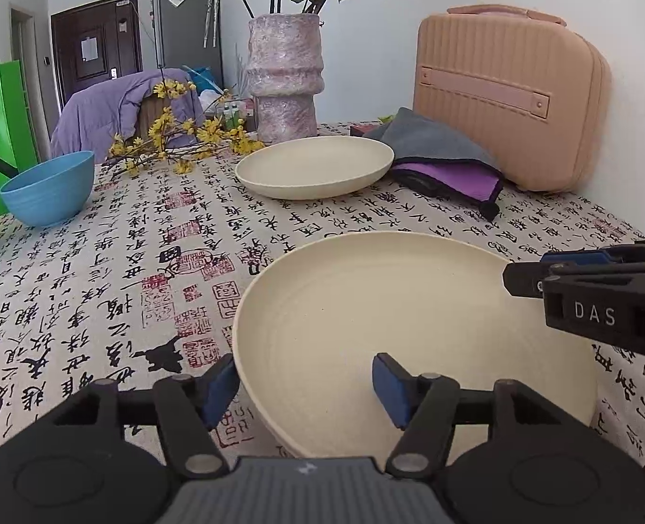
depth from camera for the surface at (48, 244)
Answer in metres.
Its depth is about 0.319 m.

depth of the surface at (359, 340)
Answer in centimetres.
Looks like 19.4 cm.

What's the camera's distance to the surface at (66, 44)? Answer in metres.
Looks like 2.932 m.

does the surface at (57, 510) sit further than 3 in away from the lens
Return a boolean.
false

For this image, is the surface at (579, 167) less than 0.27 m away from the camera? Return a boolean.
false

